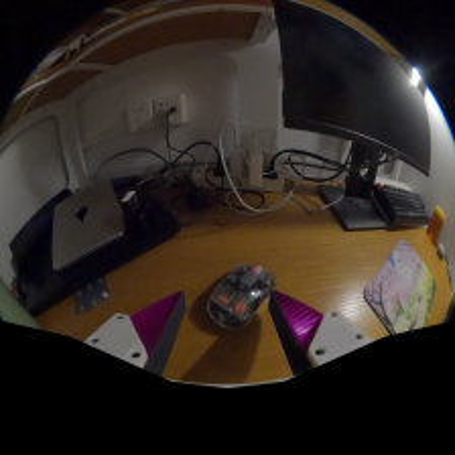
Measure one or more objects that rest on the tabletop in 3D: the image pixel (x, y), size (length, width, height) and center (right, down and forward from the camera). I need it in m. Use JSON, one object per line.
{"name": "transparent computer mouse", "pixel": [242, 291], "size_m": [0.083, 0.052, 0.033], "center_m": [0.017, 0.083, 0.202]}

